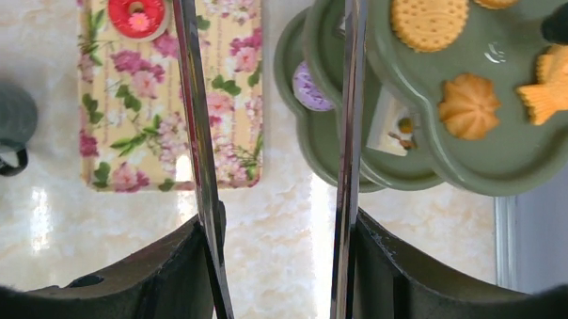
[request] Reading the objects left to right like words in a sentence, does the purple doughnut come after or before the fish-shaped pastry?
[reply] Before.
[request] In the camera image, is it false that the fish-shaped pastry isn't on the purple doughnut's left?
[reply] No.
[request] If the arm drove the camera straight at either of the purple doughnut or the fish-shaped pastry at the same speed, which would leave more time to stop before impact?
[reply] The purple doughnut.
